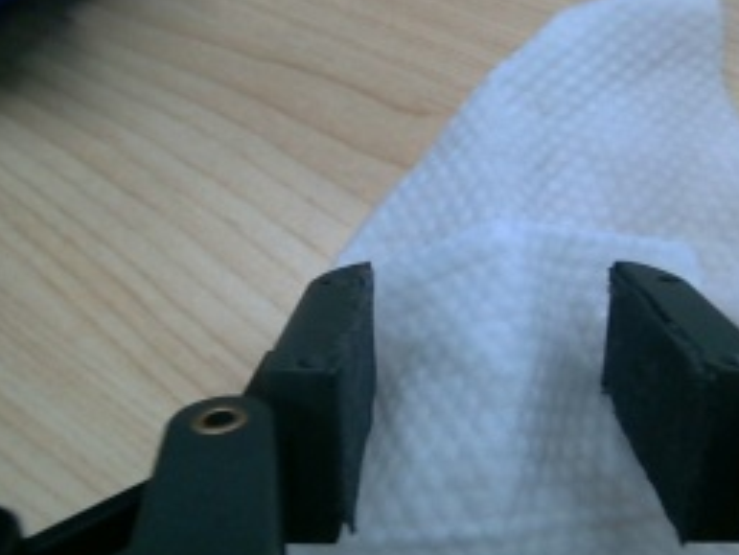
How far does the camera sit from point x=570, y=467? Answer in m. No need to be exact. That's 0.08 m.
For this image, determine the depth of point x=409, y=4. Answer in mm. It's about 171 mm away.
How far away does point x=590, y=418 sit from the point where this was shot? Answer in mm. 88 mm.
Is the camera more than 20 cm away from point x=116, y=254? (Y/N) N.
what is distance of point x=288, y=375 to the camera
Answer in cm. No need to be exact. Somewhere near 7 cm.
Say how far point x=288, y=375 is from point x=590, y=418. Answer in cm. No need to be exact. Somewhere around 5 cm.
